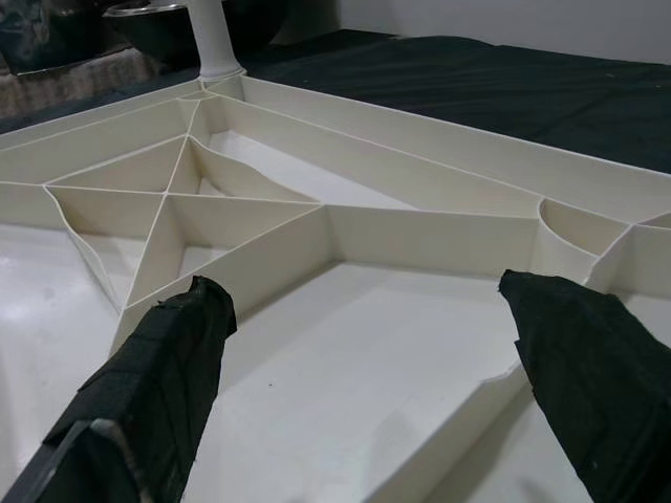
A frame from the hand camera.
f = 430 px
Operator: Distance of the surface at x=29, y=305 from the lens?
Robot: 21.7 cm
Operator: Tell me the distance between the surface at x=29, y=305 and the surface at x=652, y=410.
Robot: 25.6 cm
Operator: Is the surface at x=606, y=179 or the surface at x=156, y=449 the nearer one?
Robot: The surface at x=156, y=449
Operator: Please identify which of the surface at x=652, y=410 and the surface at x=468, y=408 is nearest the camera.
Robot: The surface at x=652, y=410
